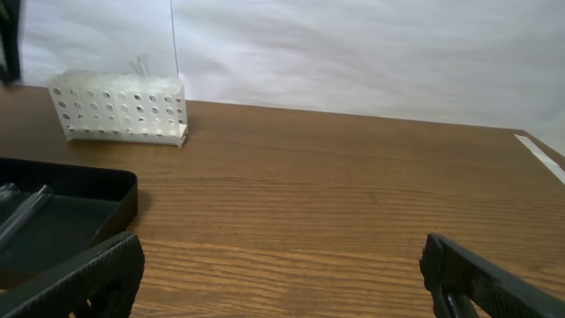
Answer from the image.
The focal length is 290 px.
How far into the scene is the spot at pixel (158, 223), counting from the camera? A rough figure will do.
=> Roughly 33 centimeters
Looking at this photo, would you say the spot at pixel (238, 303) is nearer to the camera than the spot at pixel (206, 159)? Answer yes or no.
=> Yes
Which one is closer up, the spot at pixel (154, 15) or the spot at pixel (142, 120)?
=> The spot at pixel (142, 120)
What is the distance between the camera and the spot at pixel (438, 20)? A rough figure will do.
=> Roughly 52 centimeters
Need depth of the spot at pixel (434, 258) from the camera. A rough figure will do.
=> Roughly 9 centimeters
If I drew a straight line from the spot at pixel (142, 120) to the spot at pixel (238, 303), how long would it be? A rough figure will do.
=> Roughly 32 centimeters
